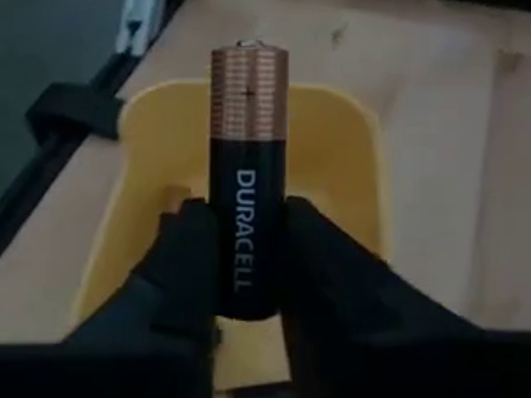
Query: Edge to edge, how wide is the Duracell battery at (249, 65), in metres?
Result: about 0.013 m
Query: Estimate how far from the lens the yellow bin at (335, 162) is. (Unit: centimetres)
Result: about 24.8 cm
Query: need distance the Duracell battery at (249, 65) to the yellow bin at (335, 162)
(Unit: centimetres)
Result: about 16.0 cm
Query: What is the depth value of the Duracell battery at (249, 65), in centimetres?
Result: about 10.0 cm
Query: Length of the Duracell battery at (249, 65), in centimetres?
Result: about 4.8 cm
